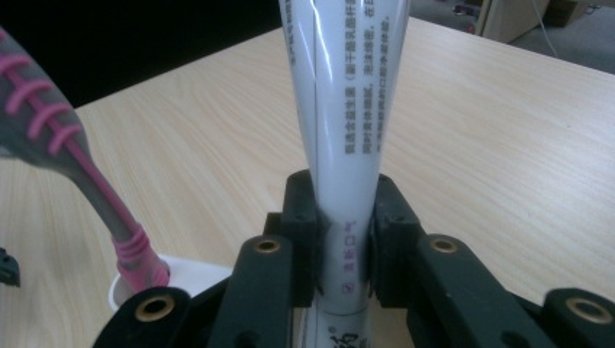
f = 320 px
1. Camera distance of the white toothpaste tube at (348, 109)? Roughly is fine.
~71 millimeters.
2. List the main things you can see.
Gripper, printed tube, pink and grey handle, white container, table
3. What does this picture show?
A black gripper is holding a white tube with printed writing above a light wood table, with a toothbrush-like object standing in a white container to the left.
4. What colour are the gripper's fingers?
The gripper's fingers are black.
